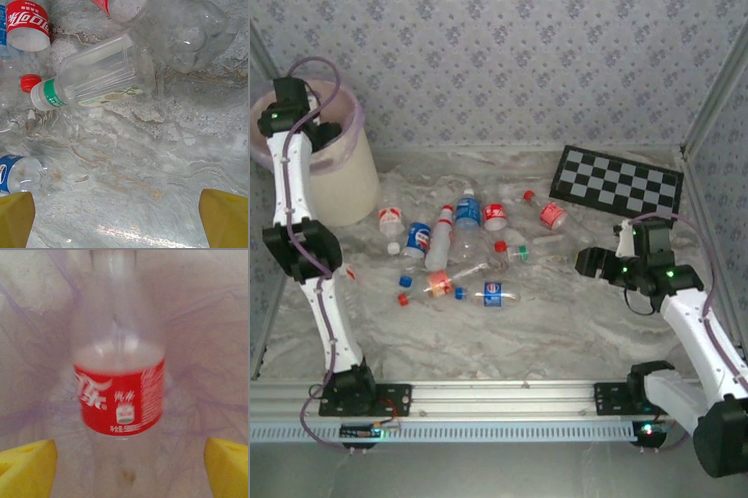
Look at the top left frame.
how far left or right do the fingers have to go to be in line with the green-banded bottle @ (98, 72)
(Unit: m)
It comes to 0.017 m left.

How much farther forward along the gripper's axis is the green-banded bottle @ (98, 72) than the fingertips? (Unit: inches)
Close to 5.6 in.

